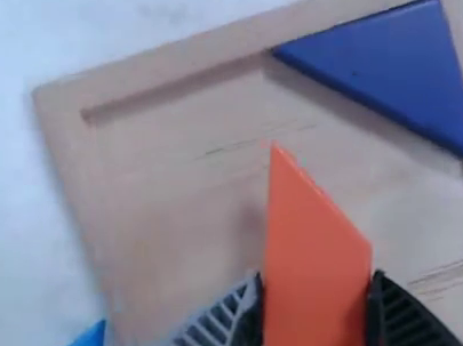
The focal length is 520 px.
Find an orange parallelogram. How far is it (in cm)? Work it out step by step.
Location: (314, 295)
Edges: (265, 294), (366, 299)
Size in the image = sqrt((366 - 265)^2 + (299 - 294)^2) = 101 px
Actual size ≈ 2.3 cm
Depth = focal length * actual size / size in the image = 520 * 2.3 / 101 = 11.8 cm
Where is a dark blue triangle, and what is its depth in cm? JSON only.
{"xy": [400, 66], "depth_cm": 14.0}
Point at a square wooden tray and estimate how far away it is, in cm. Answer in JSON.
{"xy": [253, 31], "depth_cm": 13.8}
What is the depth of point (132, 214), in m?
0.142
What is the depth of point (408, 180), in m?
0.148
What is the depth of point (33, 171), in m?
0.142
